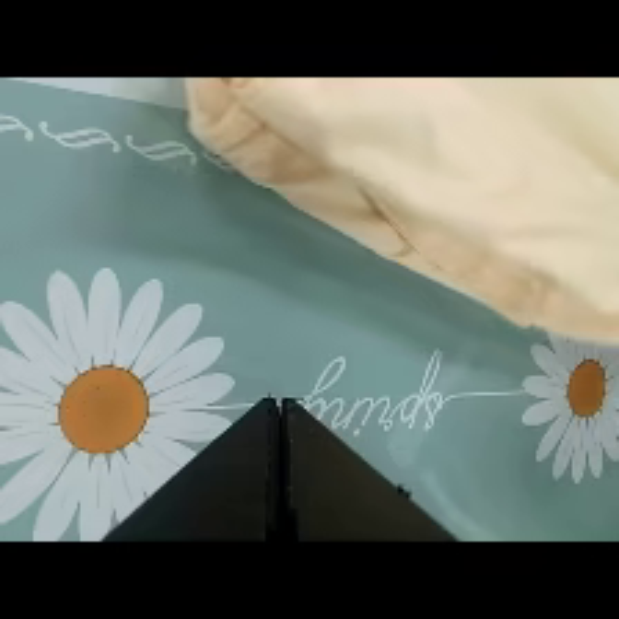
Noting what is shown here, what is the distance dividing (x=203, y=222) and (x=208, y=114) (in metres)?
0.05

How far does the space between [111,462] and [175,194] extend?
0.12 m

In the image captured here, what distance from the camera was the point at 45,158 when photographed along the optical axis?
0.874 ft

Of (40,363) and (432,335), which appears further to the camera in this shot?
(432,335)

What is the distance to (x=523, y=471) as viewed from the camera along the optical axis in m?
0.41

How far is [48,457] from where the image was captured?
10.70 inches

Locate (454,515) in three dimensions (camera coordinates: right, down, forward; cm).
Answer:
(9.7, 11.4, 38.6)

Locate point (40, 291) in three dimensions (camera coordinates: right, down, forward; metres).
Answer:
(-0.100, -0.012, 0.267)

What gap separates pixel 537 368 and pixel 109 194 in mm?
278

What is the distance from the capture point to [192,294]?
0.983ft

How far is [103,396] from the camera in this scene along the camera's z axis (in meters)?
0.28

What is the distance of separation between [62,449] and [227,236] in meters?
0.12

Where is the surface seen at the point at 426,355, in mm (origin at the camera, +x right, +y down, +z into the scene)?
(77, 19, 368)

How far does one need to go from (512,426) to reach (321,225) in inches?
7.09

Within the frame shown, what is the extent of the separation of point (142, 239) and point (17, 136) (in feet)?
0.21

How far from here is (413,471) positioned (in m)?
0.37

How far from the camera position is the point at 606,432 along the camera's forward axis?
1.472 feet

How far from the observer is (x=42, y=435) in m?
0.27

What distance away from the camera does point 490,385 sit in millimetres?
393

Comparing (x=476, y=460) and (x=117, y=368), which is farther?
(x=476, y=460)
